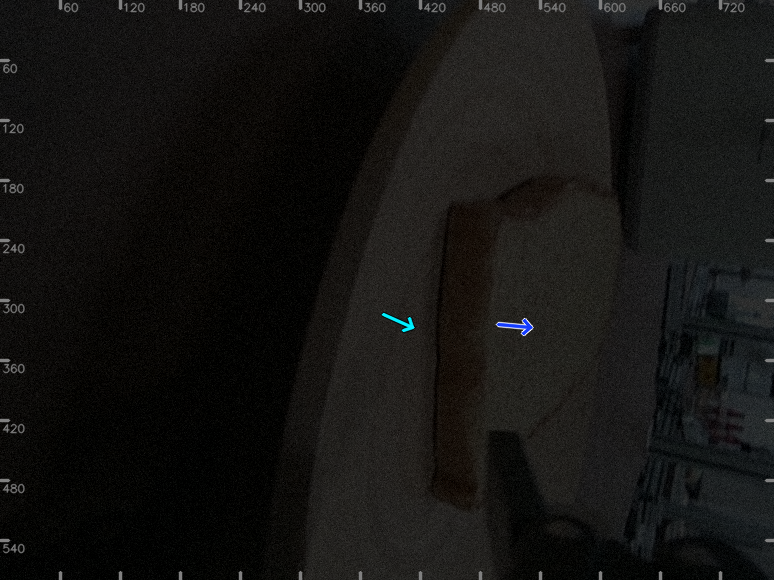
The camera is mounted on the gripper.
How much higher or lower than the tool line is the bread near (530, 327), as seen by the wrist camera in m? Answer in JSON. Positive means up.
{"up_m": 0.011}
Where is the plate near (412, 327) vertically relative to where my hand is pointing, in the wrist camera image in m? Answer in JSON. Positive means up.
{"up_m": 0.023}
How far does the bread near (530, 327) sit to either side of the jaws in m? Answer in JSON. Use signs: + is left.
{"left_m": -0.062}
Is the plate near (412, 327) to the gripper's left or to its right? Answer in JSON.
{"result": "right"}
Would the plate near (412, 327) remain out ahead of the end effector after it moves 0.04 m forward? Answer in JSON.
{"result": true}
